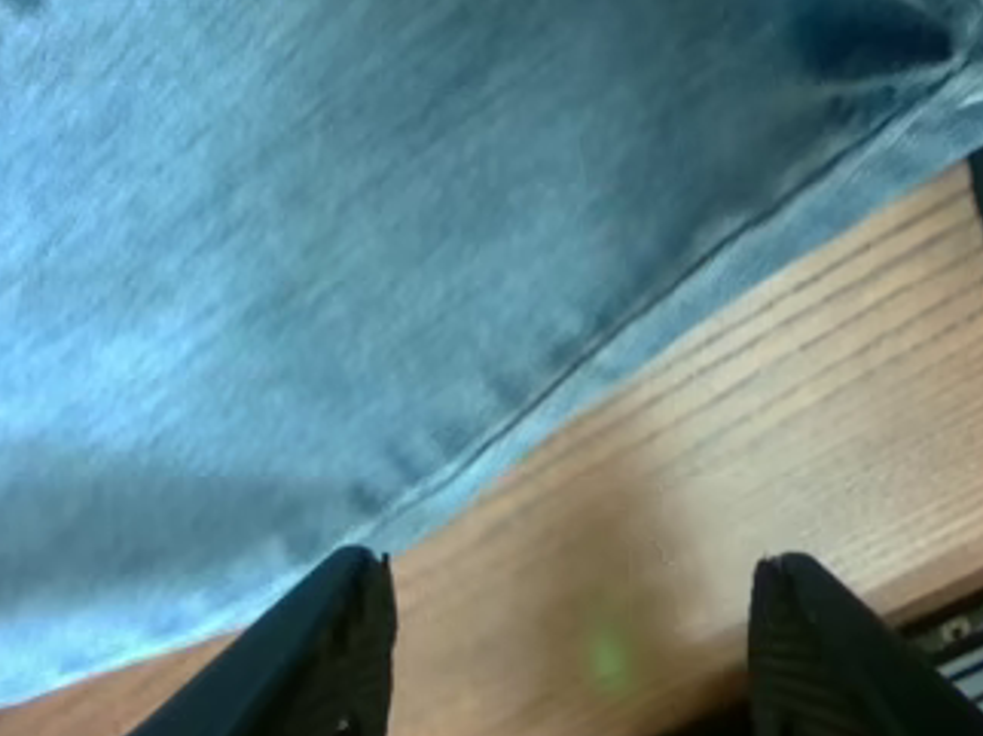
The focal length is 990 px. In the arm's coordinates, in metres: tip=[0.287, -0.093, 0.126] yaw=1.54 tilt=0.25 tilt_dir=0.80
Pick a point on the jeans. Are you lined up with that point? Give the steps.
Jeans: pixel (425, 44)
Going straight down, the gripper lands at: (451, 55)
Offset right in the image ≈ -0.005 m
Offset up in the image ≈ 0.003 m
Image right, in the arm's axes = (cos(yaw), sin(yaw)) = (cos(1.54), sin(1.54)) = (0.031, 1.000)
Image up, in the arm's axes = (-sin(yaw), cos(yaw)) = (-1.000, 0.031)
Move = offset right × image right + offset up × image up = -0.005 × (0.031, 1.000) + 0.003 × (-1.000, 0.031) = (-0.003, -0.005) m
New position = tip + move = (0.287, -0.093) + (-0.003, -0.005) = (0.284, -0.098) m
Distance to move = √((-0.003)² + (-0.005)²) = 0.006 m
Lined up (within 0.02 m)? 0.006 < 0.02, so yes
